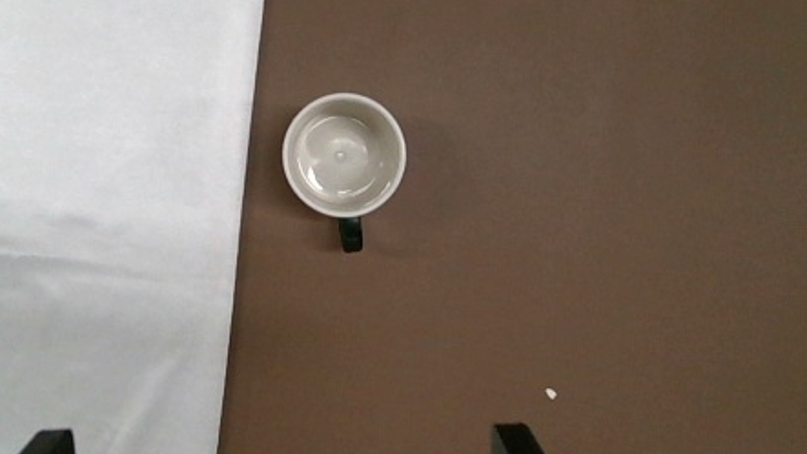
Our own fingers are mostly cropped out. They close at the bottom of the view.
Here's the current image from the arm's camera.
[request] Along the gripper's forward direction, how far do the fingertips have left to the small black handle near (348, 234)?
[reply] ~44.6 cm.
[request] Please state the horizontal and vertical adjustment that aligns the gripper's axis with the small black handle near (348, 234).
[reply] Right 2.9 cm; down 3.9 cm.
